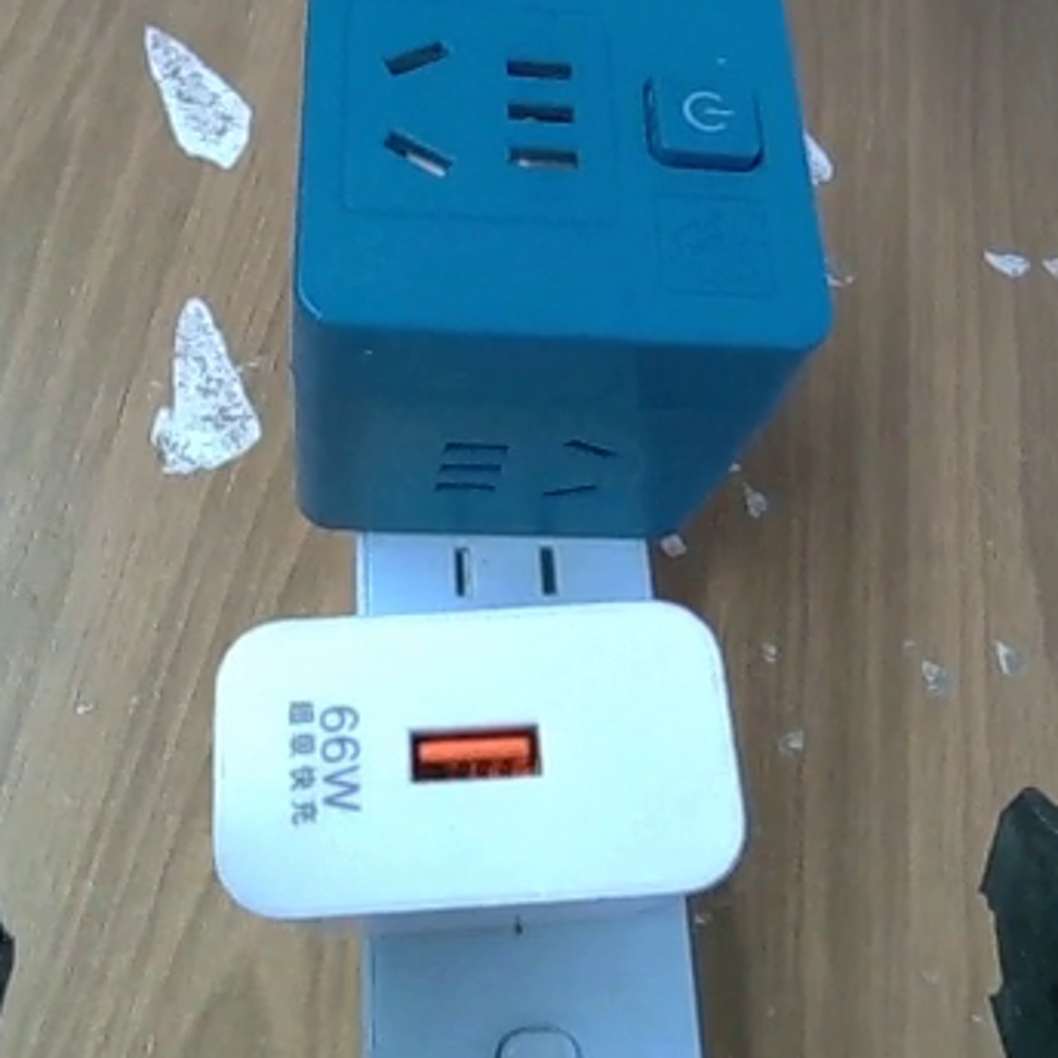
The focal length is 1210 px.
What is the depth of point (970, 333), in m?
0.24
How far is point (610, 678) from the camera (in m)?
0.12
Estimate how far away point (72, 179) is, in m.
0.23
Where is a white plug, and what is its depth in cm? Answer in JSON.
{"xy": [444, 767], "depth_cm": 11.5}
